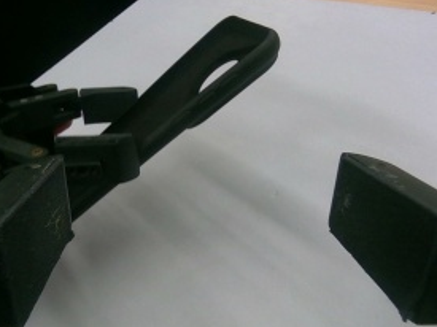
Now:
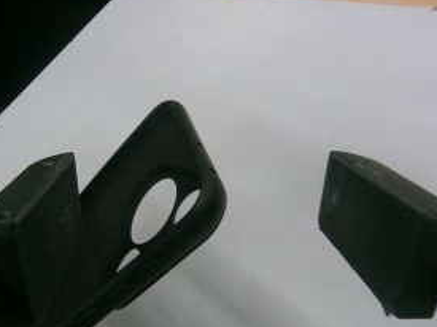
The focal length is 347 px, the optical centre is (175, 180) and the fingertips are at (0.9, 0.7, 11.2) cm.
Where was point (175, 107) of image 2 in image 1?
[236, 22]
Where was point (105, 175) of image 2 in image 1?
[172, 73]
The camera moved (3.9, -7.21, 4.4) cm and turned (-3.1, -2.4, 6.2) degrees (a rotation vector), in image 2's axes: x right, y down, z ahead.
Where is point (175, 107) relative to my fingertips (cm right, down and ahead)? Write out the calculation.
In image 1: (236, 22)
Lens distortion: small
With the camera's turn undone = (236, 22) rotated by (3.1, 2.4, -6.2) degrees = (234, -9)
Disparity in y = -9 - 107 = -116 px
Pixels from centre = -9 - 180 = -189 px
Depth = (focal length * move down - pixels from centre * move ahead) / disparity = (347 * (-7.21) - (-189) * 4.4) / (-116) = (-2501.87 - (-831.6)) / (-116) = -1670.27 / (-116) = 14.4 cm
Right of the camera = (x - centre x) * depth / focal length = (175 - 175) * 14.4 / 347 = 0.0 cm
Down from the camera = (y - centre y) * depth / focal length = (107 - 180) * 14.4 / 347 = -3.0 cm
Offset = (right, down, depth) - fingertips = (0.0, -3.0, 14.4) - (0.9, 0.7, 11.2) = (-0.9, -3.7, 3.2) cm
Between the fingers? no
